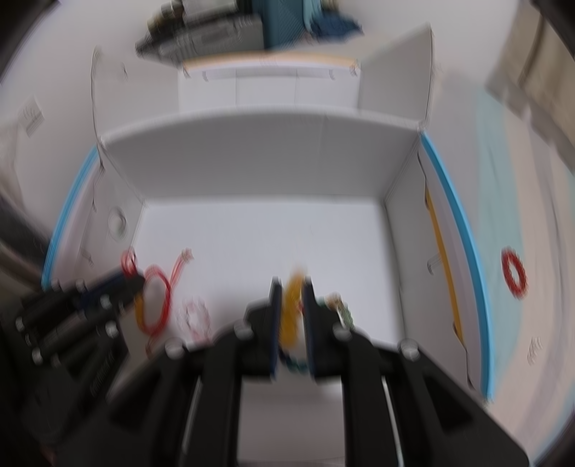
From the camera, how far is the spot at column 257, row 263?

That's 0.227 meters.

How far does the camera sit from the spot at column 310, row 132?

Its depth is about 0.181 meters.

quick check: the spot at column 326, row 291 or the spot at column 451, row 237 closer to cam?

I'd say the spot at column 451, row 237.

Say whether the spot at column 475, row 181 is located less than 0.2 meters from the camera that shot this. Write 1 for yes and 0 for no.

0

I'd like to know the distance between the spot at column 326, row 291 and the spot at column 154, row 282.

Estimated: 0.191 meters.

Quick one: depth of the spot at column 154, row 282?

0.211 meters from the camera.

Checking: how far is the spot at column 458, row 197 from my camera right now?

0.130 meters, roughly.

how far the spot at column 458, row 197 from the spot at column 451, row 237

roughly 0.031 meters

